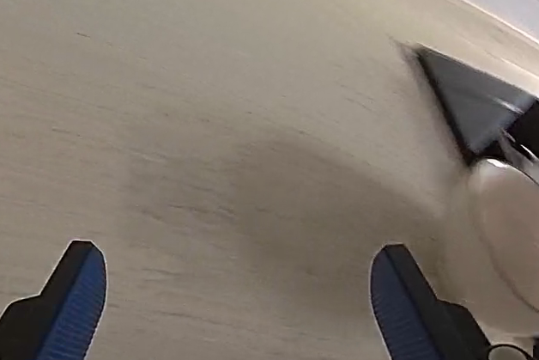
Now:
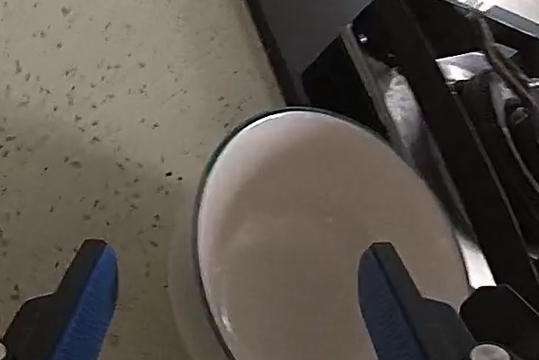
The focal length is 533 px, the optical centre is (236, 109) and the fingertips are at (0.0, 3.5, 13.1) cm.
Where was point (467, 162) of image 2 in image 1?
out of view
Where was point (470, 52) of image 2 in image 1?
out of view
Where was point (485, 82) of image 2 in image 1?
out of view
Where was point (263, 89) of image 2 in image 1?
[459, 164]
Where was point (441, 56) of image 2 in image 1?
out of view
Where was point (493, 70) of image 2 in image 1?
out of view
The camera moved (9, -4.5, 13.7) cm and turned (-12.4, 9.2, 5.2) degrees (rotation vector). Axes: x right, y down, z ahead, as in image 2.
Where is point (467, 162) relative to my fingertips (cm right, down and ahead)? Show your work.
In image 1: out of view, so can't triangulate
Estimated depth ≈ 23.0 cm
Right of the camera ≈ 10.7 cm
Down from the camera ≈ 2.5 cm
From the fingertips = (right, down, depth) − fingertips = (10.7, 2.5, 23.0) − (0.0, 3.5, 13.1) = (10.7, -1.0, 9.9) cm
Between the fingers? no
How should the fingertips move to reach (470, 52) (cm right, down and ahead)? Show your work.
In image 1: out of view, so can't triangulate
Estimated depth ≈ 28.8 cm
Right of the camera ≈ 13.7 cm
Down from the camera ≈ -3.3 cm
From the fingertips = (right, down, depth) − fingertips = (13.7, -3.3, 28.8) − (0.0, 3.5, 13.1) = (13.7, -6.8, 15.7) cm
Between the fingers? no
